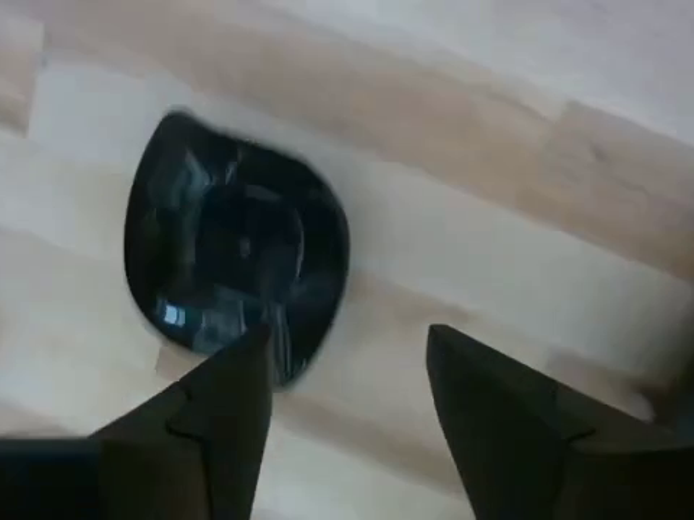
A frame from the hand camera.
Point 412,123 has a depth from the camera of 177 mm.
Point 304,230 is at a depth of 174 mm.
The z-distance from the camera to point 369,41 is 170 mm.
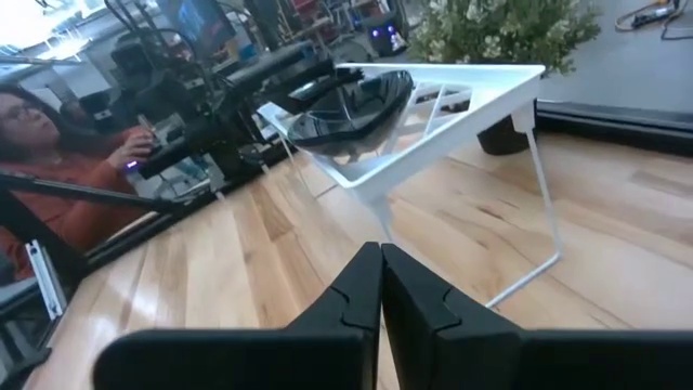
Point 460,268 has a depth from the camera of 298 mm.
Point 336,226 is at a depth of 416 mm.
The z-distance from the camera to point 284,98 is 333 mm.
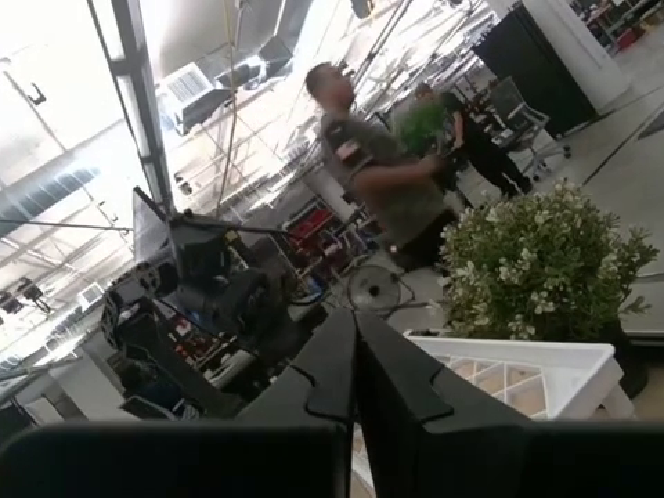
Point 204,139 has a depth from the camera of 3769 mm.
Point 54,224 is at a depth of 3465 mm.
The z-distance from the camera to point 89,109 is 3064 mm.
